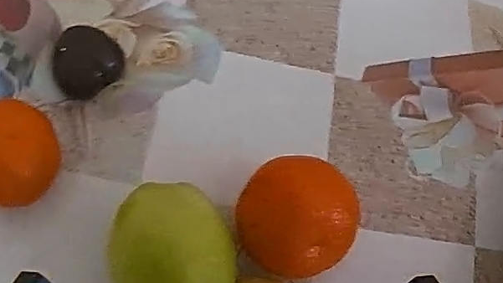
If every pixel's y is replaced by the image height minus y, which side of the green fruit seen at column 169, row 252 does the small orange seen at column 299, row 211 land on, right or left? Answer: right
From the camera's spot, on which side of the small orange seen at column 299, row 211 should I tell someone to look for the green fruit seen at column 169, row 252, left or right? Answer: left
